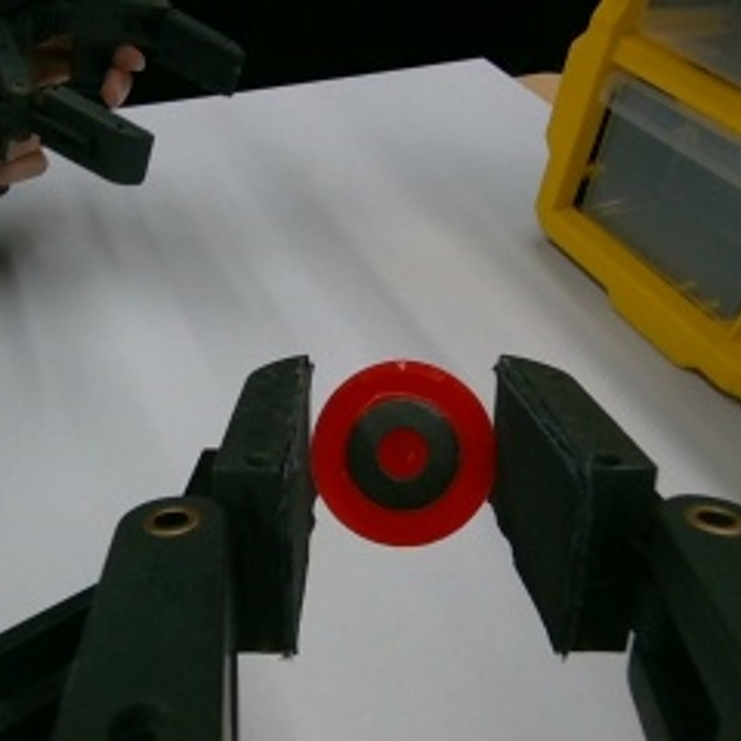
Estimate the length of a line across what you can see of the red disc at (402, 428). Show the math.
True size: about 2.5 cm
Endpoints: (402, 362), (402, 544)
Apparent size = 544 - 362 = 182 px
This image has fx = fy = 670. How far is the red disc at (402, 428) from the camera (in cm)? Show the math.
Depth = focal length * true size / apparent size = 670 * 2.5 / 182 = 9.2 cm
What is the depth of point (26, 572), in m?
0.24
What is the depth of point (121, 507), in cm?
26.0
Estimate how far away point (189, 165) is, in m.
0.44
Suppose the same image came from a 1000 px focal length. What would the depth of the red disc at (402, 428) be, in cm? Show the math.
Depth = focal length * true size / apparent size = 1000 * 2.5 / 182 = 13.7 cm
